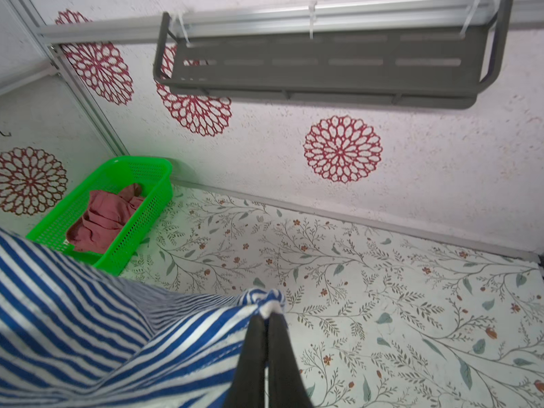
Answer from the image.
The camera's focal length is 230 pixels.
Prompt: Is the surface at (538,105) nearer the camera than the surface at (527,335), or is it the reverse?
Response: the surface at (538,105)

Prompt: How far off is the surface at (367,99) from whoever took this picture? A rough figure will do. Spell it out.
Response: thirty-two centimetres

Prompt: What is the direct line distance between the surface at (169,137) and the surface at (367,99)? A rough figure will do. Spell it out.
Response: fifty-seven centimetres

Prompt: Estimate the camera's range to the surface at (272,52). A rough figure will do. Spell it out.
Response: thirty-seven centimetres

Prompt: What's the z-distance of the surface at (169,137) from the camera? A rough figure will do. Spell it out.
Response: sixty-seven centimetres

